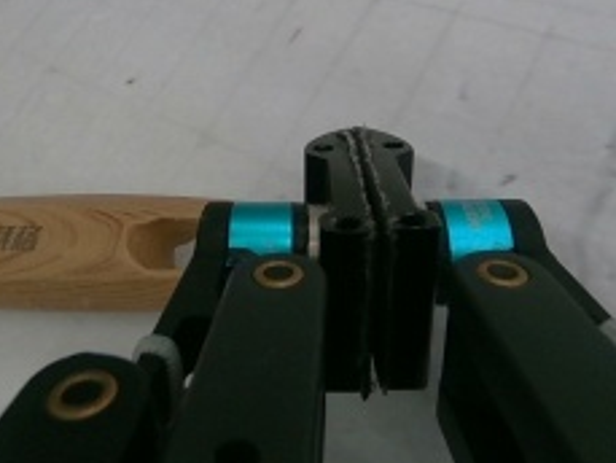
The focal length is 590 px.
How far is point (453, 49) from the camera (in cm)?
12.1
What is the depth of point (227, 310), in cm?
6.1
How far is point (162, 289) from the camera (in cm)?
10.4
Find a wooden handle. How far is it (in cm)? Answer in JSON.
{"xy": [73, 251], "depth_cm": 11.0}
